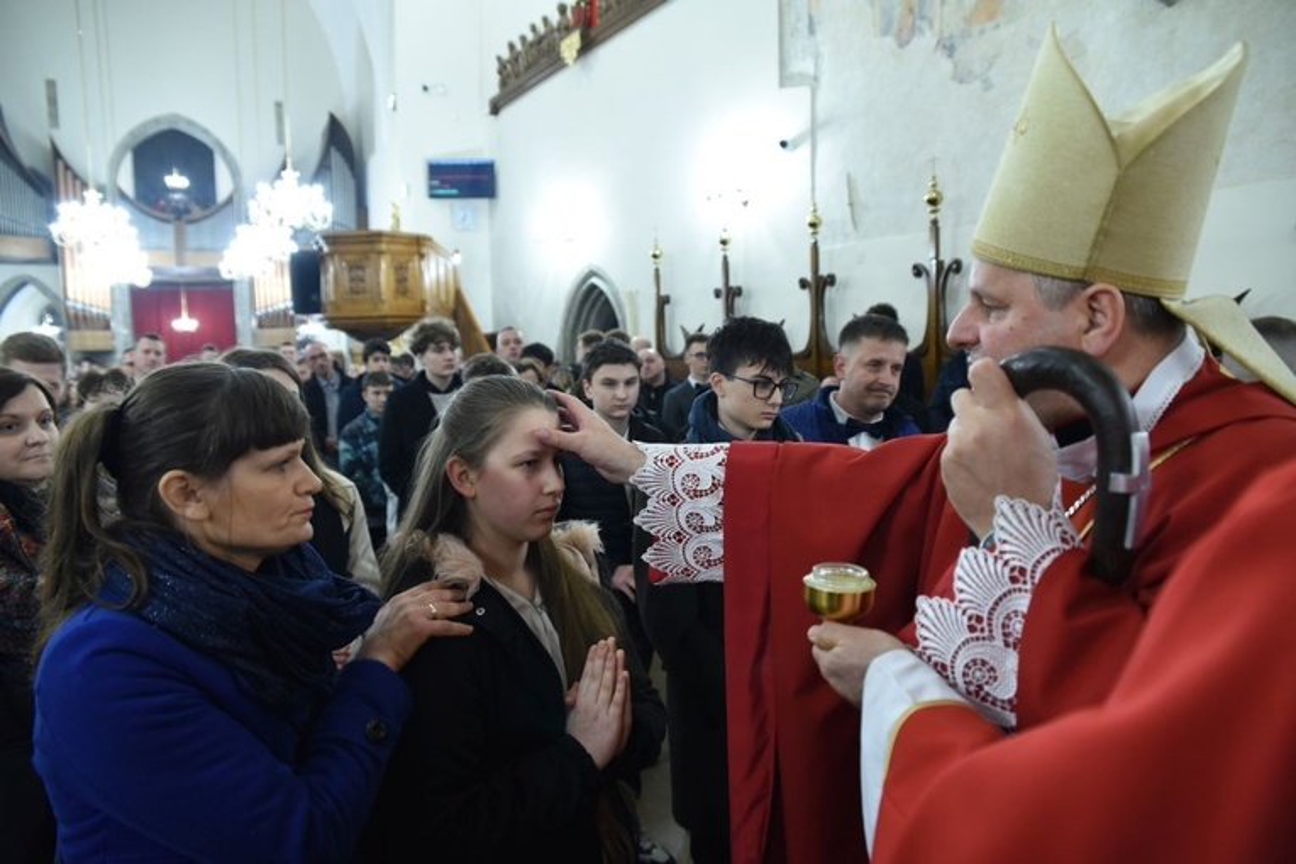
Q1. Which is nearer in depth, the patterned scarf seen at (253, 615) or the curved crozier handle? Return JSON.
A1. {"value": "curved crozier handle"}

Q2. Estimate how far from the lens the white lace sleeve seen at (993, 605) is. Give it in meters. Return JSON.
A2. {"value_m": 1.28}

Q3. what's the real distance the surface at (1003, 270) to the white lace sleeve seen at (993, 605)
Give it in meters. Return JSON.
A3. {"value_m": 0.46}

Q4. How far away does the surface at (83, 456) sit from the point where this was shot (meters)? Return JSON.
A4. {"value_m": 1.52}

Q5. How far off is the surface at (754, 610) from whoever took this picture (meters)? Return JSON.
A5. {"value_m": 1.75}

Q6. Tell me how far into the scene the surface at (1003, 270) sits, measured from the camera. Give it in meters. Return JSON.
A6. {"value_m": 1.51}

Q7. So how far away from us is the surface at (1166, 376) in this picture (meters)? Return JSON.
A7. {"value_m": 1.42}

